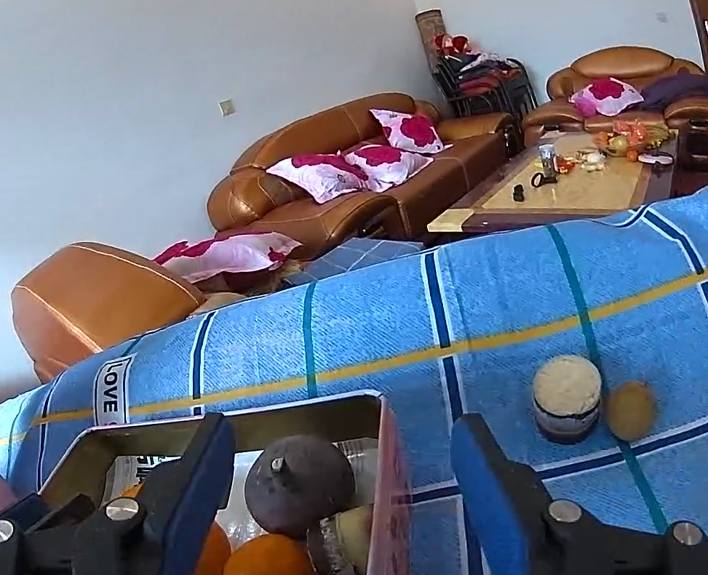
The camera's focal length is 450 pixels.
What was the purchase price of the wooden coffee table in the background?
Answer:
The price of the coffee table cannot be determined from the photo.
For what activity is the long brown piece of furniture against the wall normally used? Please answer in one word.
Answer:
Sitting
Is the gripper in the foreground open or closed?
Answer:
It is open.
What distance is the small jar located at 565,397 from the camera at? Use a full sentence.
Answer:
Seen from the camera, the small jar located at 565,397 lies at a depth of 0.18 m.
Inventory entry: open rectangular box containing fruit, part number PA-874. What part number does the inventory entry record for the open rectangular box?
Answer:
PA-874
